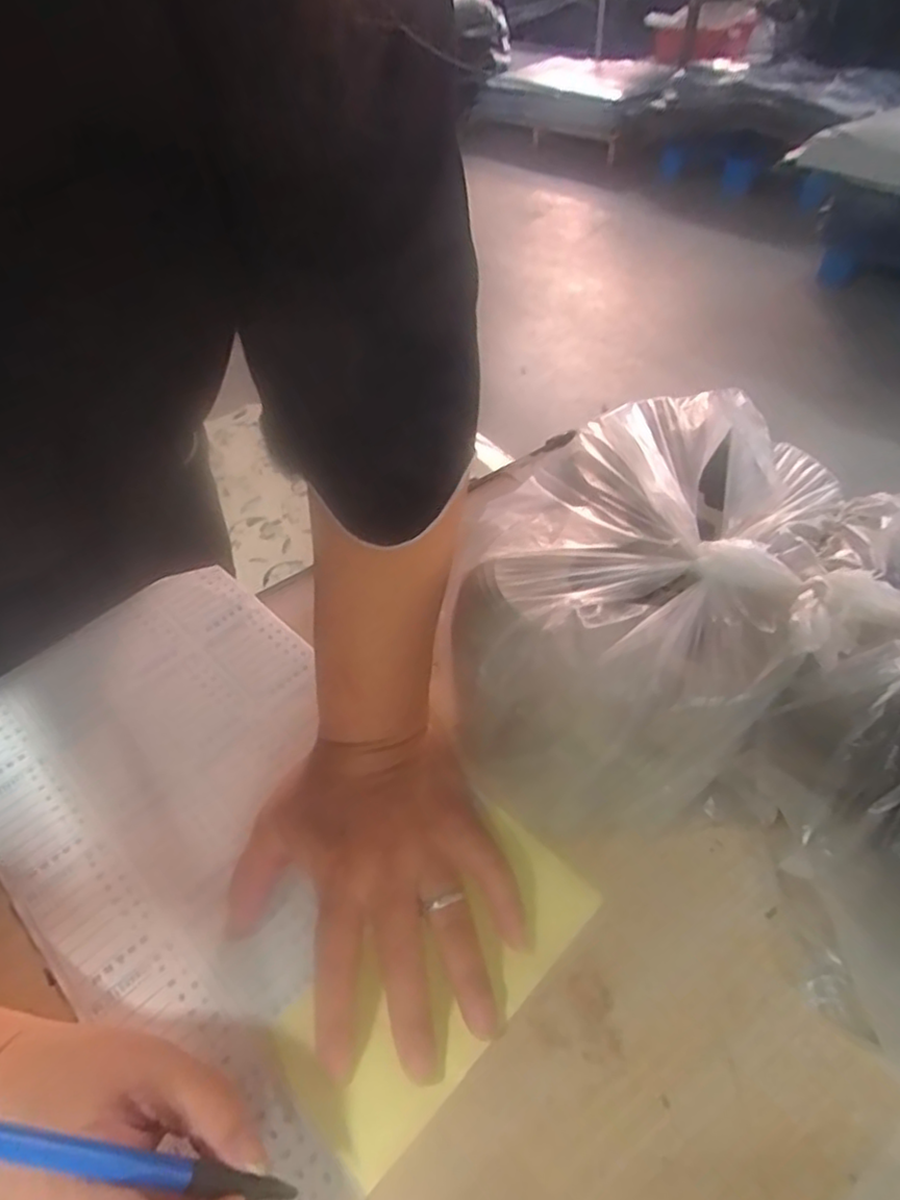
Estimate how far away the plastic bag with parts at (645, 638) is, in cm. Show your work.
Edge pixels: (648, 398), (645, 823)
True size ≈ 22.0 cm
Size in the image = √((648 − 645)² + (823 − 398)²) = 425 px
Focal length ≈ 690 px
Depth = focal length × true size ÷ size in the image = 690 × 22.0 ÷ 425 = 35.7 cm
